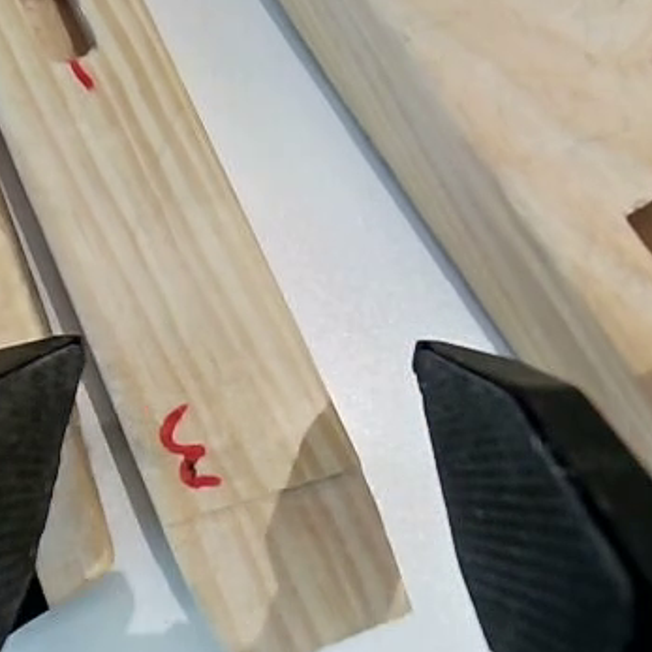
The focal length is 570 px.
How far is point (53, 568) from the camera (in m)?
0.101
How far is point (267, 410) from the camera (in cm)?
10.4
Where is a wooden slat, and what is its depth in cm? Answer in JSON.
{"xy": [280, 547], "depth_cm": 10.0}
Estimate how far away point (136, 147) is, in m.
0.112
